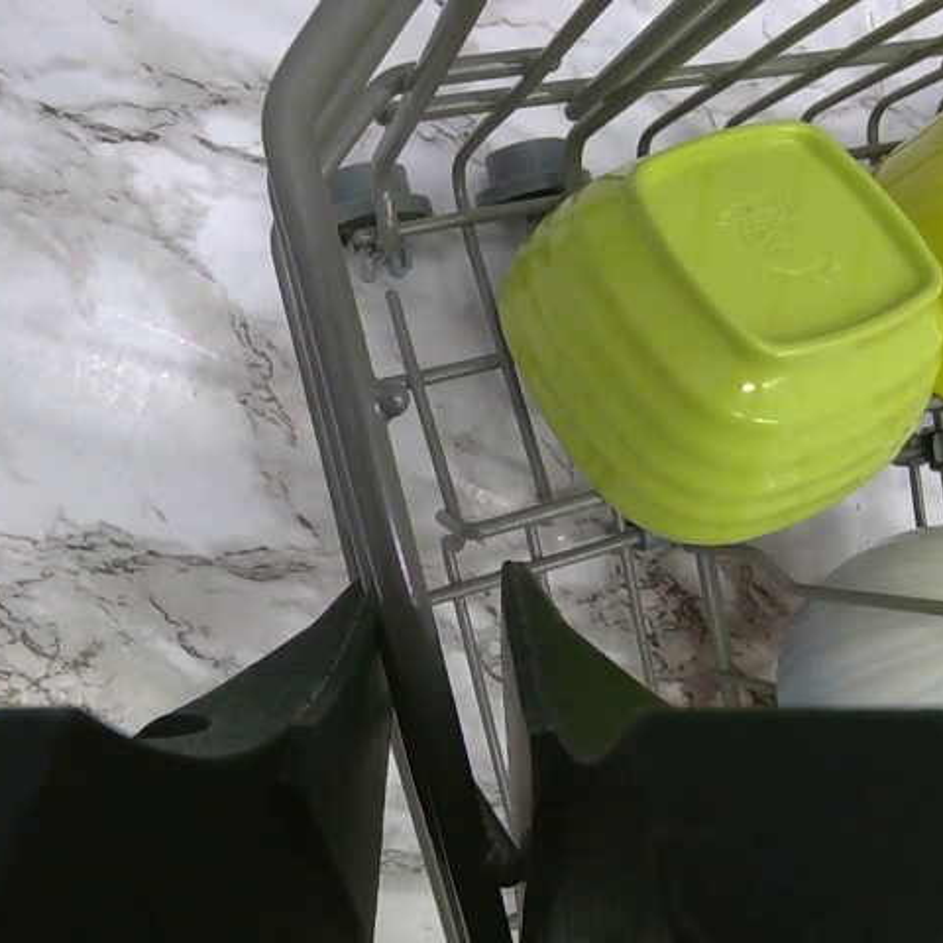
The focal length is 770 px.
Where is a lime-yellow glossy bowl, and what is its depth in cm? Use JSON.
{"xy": [721, 315], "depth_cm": 15.1}
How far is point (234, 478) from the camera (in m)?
0.234
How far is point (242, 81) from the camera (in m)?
0.224
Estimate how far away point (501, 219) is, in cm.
23.8
